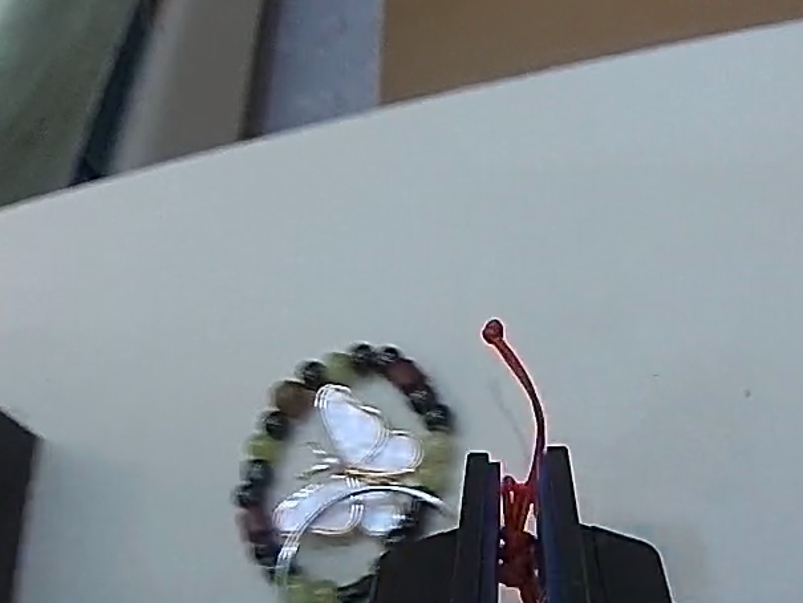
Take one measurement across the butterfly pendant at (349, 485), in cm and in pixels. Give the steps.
Real size ≈ 3.4 cm
Edge pixels: (331, 537), (377, 412)
Apparent size = sqrt((377 - 331)^2 + (537 - 412)^2) = 133 px
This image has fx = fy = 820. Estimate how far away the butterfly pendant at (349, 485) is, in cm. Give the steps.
Depth = focal length * real size / apparent size = 820 * 3.4 / 133 = 21.0 cm
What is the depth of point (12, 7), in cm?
45.0
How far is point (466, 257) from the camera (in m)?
0.234
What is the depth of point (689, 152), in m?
0.239
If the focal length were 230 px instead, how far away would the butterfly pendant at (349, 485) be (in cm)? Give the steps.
Depth = focal length * real size / apparent size = 230 * 3.4 / 133 = 5.9 cm
